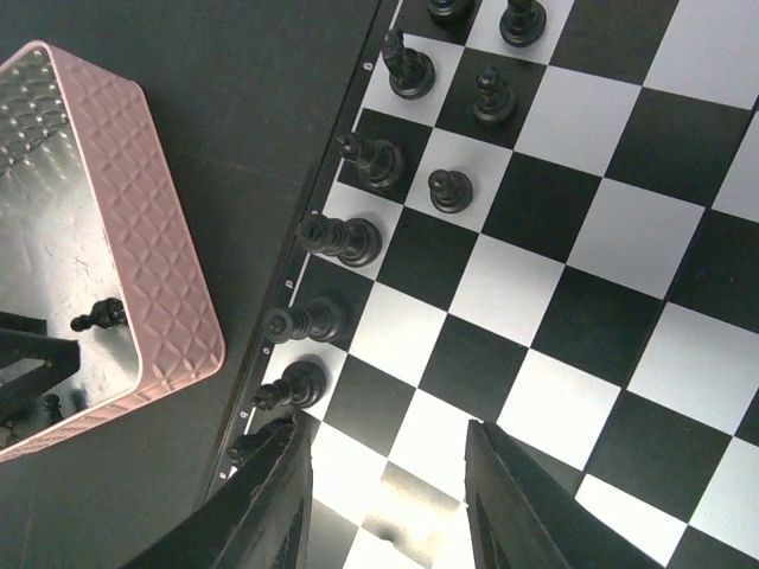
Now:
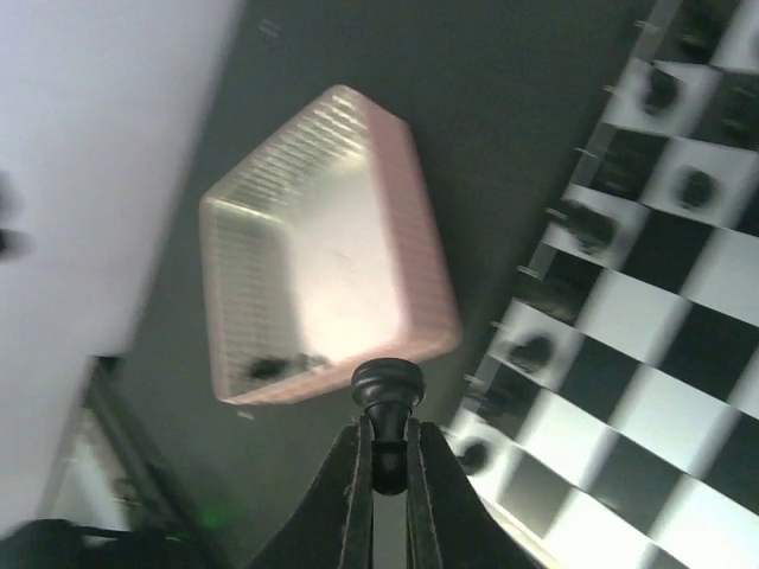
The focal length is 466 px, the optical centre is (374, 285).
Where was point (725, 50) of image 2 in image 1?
[473, 27]
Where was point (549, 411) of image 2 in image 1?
[325, 446]
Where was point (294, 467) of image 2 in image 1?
[56, 530]
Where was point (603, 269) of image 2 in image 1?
[372, 283]
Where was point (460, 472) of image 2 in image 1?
on the gripper
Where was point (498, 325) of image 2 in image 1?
[264, 349]
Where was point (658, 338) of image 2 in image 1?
[426, 358]
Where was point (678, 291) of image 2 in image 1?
[442, 305]
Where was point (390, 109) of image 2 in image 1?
[123, 68]
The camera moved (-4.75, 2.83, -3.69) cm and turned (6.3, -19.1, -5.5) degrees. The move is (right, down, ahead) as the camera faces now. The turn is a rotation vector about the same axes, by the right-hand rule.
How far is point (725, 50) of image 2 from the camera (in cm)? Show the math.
In image 1: (473, 27)
Lens distortion: small
Without the rotation = (473, 27) rotated by (-6.3, 19.1, 5.5) degrees = (669, 78)
Shift in x = 669 - 725 = -56 px
Pixels from centre = 669 - 374 = 295 px
Depth = (focal length * move right - pixels from centre * move ahead) / shift = (466 * (-4.75) - 295 * (-3.69)) / (-56) = (-2213.5 - (-1088.55)) / (-56) = -1124.95 / (-56) = 20.1 cm
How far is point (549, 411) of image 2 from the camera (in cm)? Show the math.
In image 1: (325, 446)
Lens distortion: small
Without the rotation = (325, 446) rotated by (-6.3, 19.1, 5.5) degrees = (465, 511)
Shift in y = 511 - 411 = 100 px
Pixels from centre = 511 - 285 = 226 px
Depth = (focal length * move down - pixels from centre * move ahead) / shift = (466 * 2.83 - 226 * (-3.69)) / 100 = (1318.78 - (-833.94)) / 100 = 2152.72 / 100 = 21.5 cm
